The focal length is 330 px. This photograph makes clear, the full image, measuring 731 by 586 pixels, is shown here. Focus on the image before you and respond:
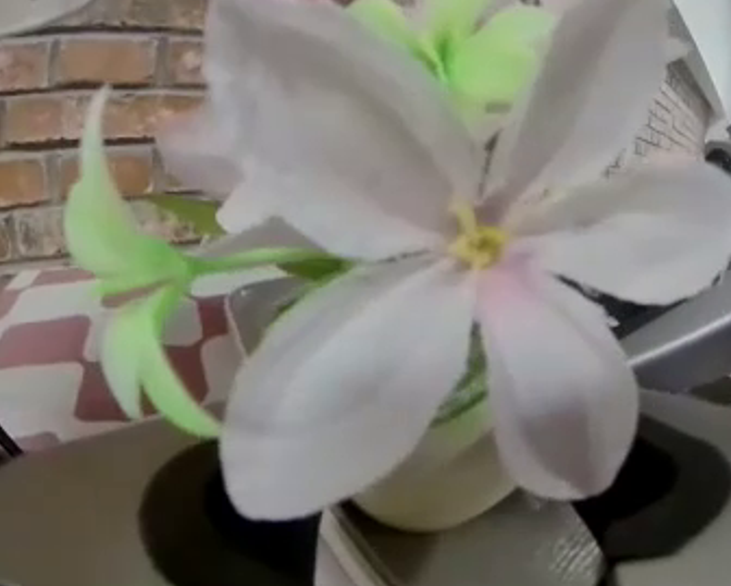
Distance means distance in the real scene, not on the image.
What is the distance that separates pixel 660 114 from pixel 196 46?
148.1cm

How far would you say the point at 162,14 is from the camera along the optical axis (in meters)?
0.25

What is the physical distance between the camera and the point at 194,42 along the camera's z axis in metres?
0.28

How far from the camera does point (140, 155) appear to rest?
0.31 m

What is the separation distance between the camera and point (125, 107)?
0.905 feet

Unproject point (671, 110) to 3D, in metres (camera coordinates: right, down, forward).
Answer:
(1.276, -0.729, 0.874)

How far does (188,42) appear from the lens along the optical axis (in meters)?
0.27

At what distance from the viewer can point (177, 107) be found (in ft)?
0.99

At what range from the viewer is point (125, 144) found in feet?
0.96

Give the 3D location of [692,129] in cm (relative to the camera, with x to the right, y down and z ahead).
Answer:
(183.1, -85.4, 113.9)

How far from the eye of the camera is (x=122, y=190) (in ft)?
1.02

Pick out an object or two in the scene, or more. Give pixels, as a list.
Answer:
- pot (442,489)
